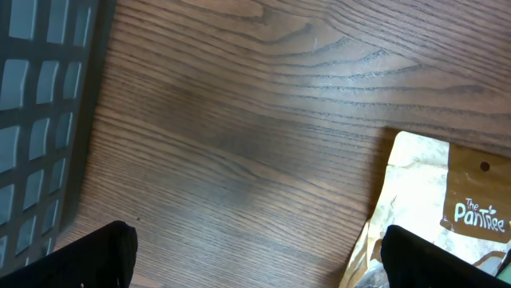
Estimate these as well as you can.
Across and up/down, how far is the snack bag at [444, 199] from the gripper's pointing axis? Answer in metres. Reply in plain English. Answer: To center the snack bag at [444, 199] on the tool axis, the gripper moves 0.158 metres to the right and 0.064 metres down.
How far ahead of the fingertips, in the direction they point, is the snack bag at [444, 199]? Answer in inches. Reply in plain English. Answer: The approach depth from the fingertips to the snack bag at [444, 199] is about 4.0 inches.
